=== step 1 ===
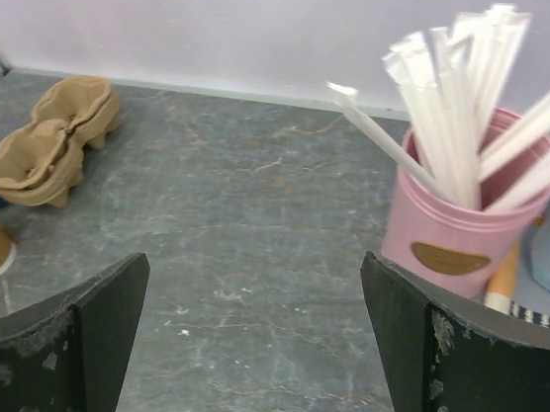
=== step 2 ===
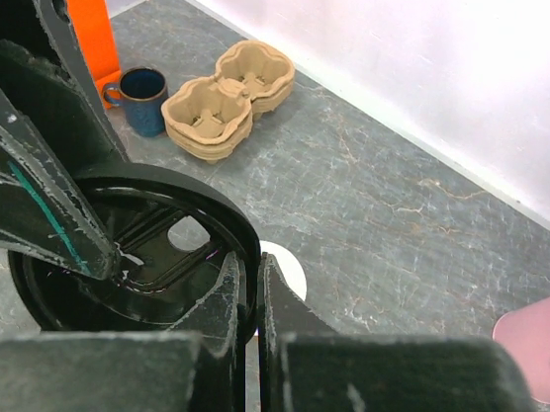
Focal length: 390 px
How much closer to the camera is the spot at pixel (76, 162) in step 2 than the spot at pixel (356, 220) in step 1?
12.1 in.
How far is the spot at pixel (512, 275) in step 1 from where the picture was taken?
14.5 in.
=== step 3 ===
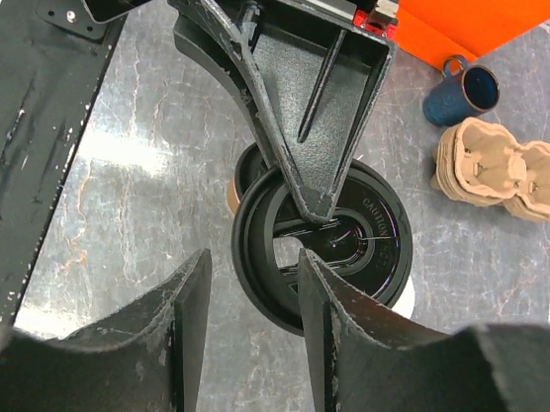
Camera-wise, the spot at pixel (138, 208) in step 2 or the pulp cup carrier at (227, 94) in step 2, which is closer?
The spot at pixel (138, 208) in step 2.
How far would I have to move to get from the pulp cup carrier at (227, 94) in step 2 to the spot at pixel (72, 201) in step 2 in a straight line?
17.3 in.
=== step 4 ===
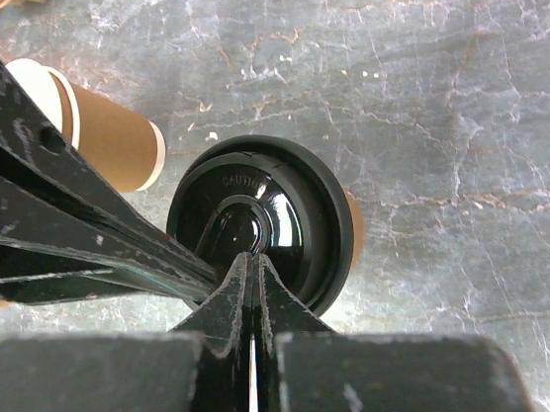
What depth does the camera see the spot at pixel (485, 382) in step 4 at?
1.3 in.
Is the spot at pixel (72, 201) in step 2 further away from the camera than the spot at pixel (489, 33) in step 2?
Nope.
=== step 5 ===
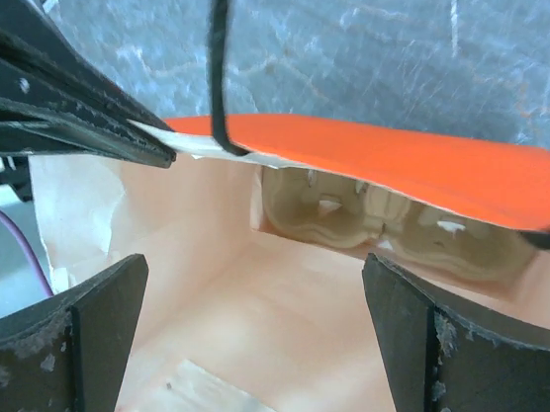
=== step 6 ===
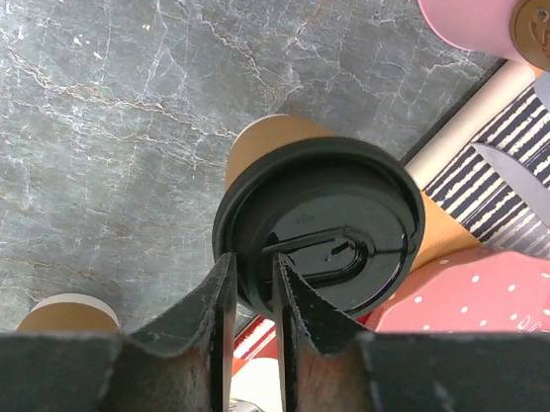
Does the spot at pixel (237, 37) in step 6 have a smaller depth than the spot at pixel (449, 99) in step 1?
Yep.
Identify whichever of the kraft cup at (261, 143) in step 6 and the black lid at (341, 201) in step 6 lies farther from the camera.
The kraft cup.
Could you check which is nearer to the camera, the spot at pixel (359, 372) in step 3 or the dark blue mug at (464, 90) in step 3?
The spot at pixel (359, 372) in step 3.
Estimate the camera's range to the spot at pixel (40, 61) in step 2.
4.8 in.
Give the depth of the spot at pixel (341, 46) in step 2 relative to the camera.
25.0 in.
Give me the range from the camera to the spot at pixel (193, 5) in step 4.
12.0 in.
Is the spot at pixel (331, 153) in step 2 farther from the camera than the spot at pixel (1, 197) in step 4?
Yep.
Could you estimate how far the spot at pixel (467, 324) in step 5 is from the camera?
3.2 in.
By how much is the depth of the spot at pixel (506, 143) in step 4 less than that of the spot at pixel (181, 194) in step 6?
1.2 in.
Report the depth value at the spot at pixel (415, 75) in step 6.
9.2 in.
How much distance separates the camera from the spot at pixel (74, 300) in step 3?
15.0 in.
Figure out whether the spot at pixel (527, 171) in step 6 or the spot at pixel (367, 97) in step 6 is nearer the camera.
The spot at pixel (367, 97) in step 6.
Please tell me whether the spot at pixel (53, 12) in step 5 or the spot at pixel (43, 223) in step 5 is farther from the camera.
The spot at pixel (53, 12) in step 5.
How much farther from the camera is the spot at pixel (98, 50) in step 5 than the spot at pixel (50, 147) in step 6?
9.9 in.
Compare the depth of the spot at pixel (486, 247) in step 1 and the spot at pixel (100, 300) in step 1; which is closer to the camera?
The spot at pixel (100, 300) in step 1.
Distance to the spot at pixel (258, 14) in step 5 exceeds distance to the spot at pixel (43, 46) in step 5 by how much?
12.1 in.
